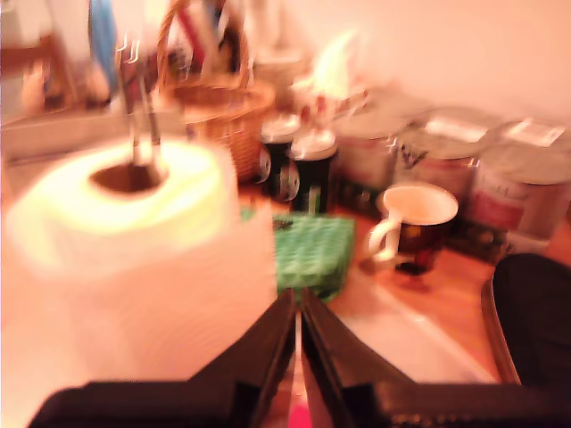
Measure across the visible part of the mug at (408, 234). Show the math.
Physical span ~ 10.8 cm
Opposite edges: (397, 269), (424, 184)
Span in the image = sqrt((424 - 397)**2 + (269 - 184)**2) = 89 px
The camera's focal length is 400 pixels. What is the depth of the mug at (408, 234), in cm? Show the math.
Distance = focal length * physical span / span in the image = 400 * 10.8 / 89 = 48.5 cm
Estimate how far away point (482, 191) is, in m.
0.469
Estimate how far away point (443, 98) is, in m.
0.646
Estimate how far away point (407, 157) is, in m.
0.501
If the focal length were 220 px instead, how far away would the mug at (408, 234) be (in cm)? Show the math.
Distance = focal length * physical span / span in the image = 220 * 10.8 / 89 = 26.7 cm
